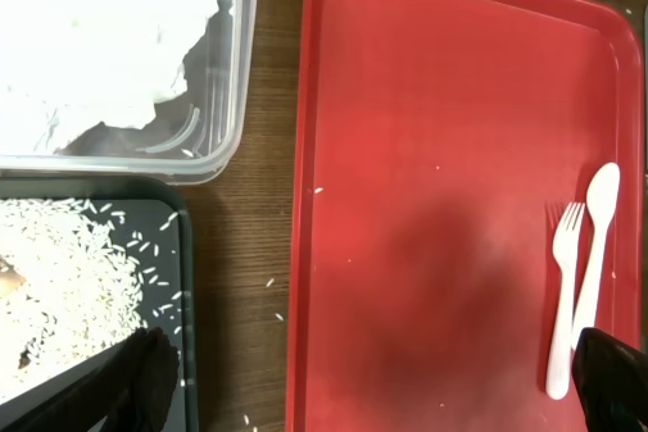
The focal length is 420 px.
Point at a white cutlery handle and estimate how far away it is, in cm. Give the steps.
Position in the image: (558, 372)
Edges: (556, 399), (563, 274)
Size in pixels = √((563 - 556)² + (399 - 274)²) = 125 px
True size ≈ 10.0 cm
Distance = focal length · true size / size in pixels = 420 · 10.0 / 125 = 33.6 cm
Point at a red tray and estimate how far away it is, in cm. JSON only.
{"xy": [470, 107], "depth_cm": 31.5}
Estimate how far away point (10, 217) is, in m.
0.214
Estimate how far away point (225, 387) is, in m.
0.253
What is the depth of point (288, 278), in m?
0.268
